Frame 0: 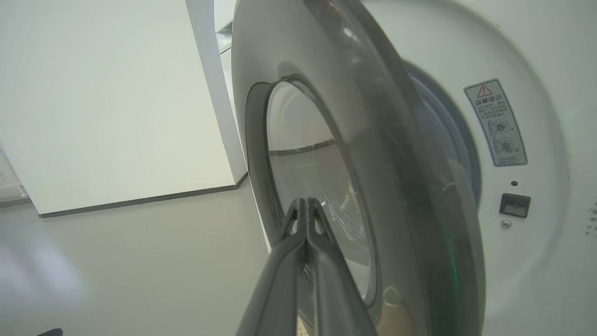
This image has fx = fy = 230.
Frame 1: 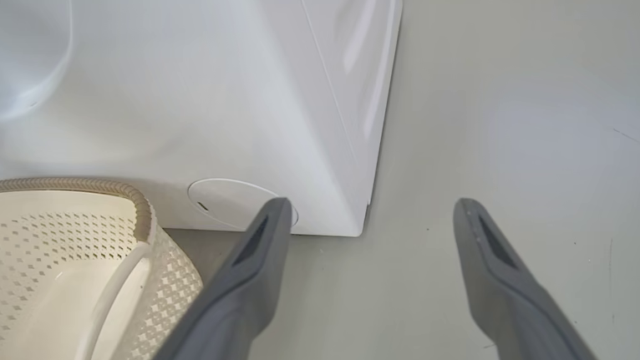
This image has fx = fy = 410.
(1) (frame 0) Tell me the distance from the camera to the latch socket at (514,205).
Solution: around 20.9 cm
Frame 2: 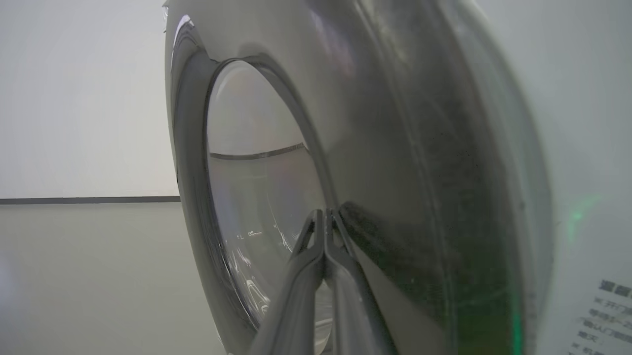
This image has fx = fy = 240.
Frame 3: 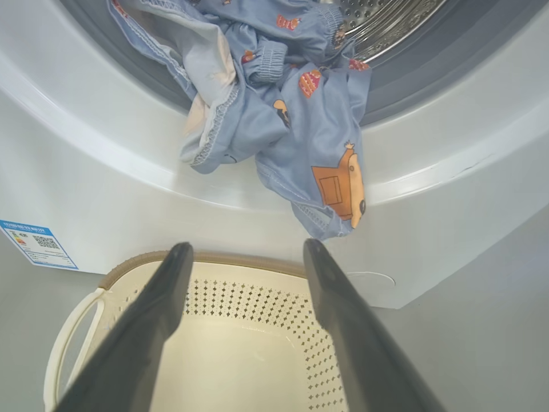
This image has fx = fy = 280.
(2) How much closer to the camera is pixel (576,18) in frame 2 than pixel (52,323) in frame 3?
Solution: 29.3 cm
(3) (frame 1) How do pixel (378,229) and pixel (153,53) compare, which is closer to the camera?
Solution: pixel (153,53)
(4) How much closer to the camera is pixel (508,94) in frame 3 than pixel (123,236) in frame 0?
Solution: 93.8 cm
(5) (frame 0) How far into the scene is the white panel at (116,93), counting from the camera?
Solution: around 121.3 cm
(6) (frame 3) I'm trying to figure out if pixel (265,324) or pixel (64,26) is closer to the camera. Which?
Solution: pixel (64,26)
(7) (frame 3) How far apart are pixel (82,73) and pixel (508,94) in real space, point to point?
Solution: around 33.6 cm
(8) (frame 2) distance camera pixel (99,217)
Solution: around 118.1 cm
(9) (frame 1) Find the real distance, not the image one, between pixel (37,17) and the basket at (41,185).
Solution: around 20.4 cm
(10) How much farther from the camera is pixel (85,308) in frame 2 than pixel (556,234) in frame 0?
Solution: 46.7 cm
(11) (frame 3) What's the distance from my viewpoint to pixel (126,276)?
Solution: around 30.8 cm
